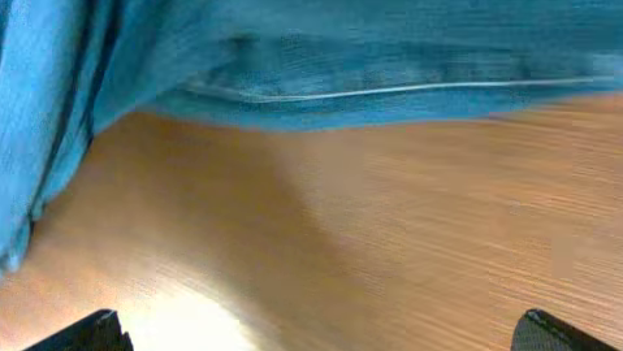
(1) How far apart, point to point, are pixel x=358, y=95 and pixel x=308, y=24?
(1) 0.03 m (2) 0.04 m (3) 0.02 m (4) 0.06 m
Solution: (2) 0.04 m
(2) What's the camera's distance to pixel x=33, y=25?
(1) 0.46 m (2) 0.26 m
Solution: (2) 0.26 m
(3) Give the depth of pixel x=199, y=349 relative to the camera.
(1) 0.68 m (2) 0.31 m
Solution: (2) 0.31 m
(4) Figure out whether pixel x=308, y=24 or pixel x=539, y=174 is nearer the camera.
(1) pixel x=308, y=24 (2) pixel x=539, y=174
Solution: (2) pixel x=539, y=174
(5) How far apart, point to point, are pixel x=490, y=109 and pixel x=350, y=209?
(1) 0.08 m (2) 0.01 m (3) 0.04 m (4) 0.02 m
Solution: (1) 0.08 m
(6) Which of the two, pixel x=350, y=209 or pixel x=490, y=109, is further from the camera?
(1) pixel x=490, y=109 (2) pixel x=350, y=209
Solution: (2) pixel x=350, y=209
